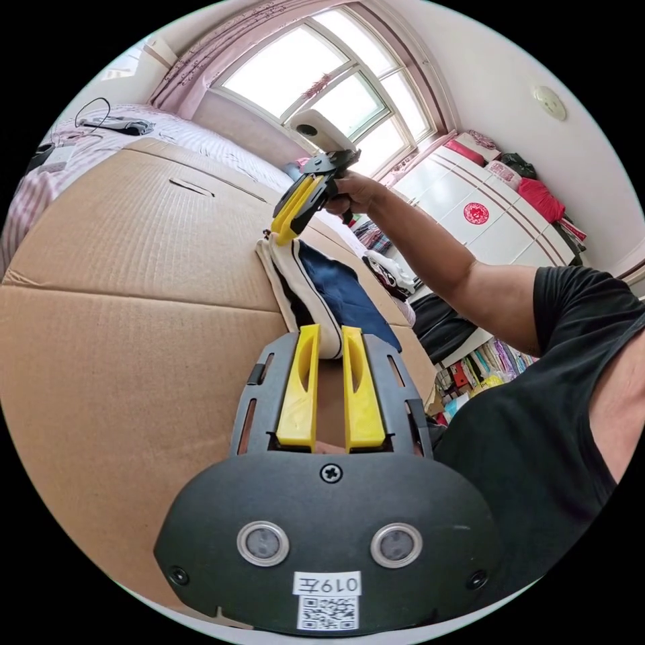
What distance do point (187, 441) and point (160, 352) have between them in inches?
2.99

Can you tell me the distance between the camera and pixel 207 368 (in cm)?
14.8

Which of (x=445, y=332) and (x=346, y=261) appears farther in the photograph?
(x=445, y=332)

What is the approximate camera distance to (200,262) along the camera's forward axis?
211 mm

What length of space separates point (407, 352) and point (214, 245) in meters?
0.62

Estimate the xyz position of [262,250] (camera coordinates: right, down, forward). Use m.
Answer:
(-0.112, -0.135, 0.308)

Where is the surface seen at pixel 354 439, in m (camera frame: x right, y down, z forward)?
(0.011, 0.041, 0.062)

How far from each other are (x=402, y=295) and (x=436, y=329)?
3.057ft

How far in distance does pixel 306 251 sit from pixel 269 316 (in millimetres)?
207

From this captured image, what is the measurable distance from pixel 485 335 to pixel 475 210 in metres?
1.67

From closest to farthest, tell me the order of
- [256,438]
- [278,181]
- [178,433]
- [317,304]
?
[256,438], [178,433], [317,304], [278,181]

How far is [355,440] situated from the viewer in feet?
0.20

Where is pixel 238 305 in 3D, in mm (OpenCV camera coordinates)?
(-109, -27, 221)

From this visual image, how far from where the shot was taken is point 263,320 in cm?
23.7

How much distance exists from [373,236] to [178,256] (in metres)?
2.71

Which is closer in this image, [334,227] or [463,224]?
[334,227]

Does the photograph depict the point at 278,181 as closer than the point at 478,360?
Yes

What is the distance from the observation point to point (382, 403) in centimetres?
7.4

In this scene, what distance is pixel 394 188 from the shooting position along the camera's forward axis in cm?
253.4

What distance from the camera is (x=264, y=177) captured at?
1008mm

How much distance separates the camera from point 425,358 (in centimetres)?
74.5

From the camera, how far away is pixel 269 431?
0.210 feet

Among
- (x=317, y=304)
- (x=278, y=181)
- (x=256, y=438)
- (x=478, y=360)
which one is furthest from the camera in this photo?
(x=478, y=360)
